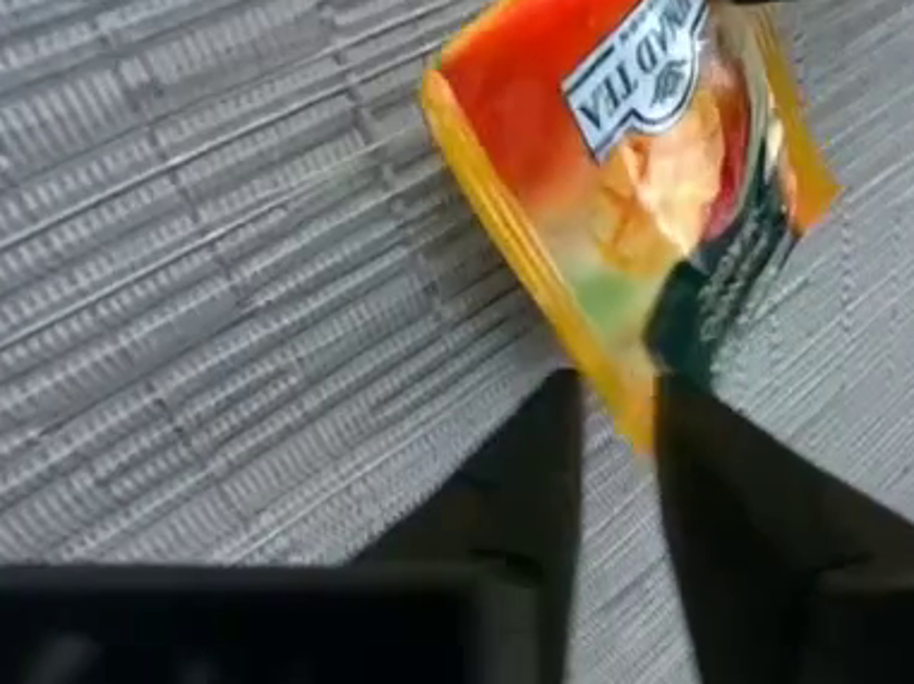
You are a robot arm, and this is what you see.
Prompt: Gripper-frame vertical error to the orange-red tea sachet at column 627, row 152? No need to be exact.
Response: 4 cm up

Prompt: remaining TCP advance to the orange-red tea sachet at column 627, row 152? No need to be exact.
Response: 1 cm

